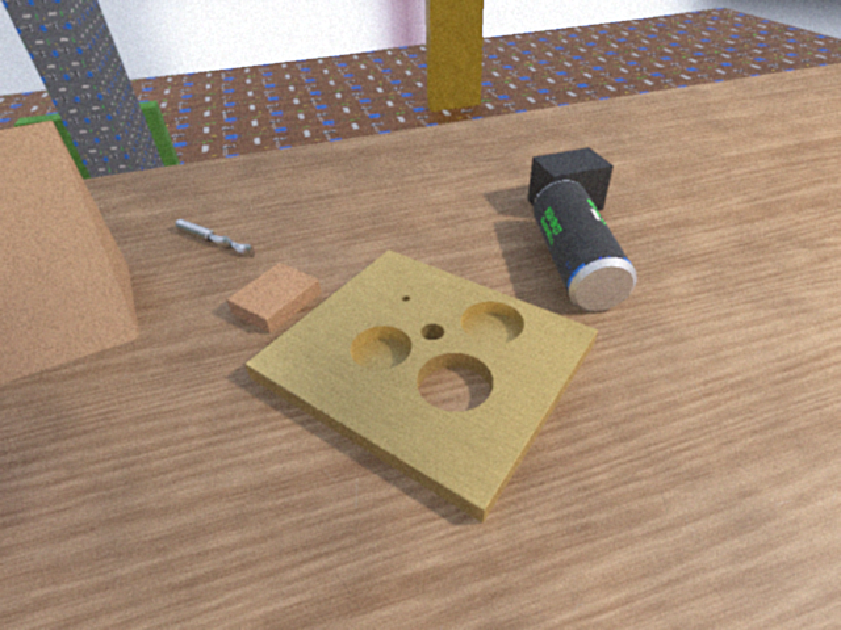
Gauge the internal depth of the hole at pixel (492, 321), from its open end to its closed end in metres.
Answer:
0.012
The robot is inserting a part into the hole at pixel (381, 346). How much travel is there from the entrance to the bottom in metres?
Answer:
0.014
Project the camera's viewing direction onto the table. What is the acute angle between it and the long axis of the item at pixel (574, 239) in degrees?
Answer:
2
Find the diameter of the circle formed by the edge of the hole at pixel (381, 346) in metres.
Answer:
0.046
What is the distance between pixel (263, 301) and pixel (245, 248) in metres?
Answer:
0.099
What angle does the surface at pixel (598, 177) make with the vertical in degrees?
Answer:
0
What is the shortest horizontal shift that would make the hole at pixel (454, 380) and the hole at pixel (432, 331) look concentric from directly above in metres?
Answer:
0.051
